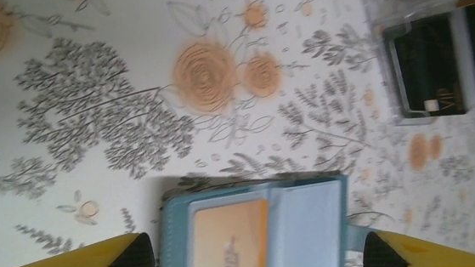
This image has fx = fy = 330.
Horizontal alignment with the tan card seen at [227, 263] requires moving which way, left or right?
left

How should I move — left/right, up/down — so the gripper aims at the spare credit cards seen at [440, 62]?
6.1 inches to the right; 0.0 inches up

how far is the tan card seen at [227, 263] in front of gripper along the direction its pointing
2.7 inches

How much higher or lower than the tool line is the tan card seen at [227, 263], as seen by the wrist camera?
3.2 inches down

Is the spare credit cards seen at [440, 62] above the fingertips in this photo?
yes

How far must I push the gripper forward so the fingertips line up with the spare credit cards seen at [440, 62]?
7.9 inches

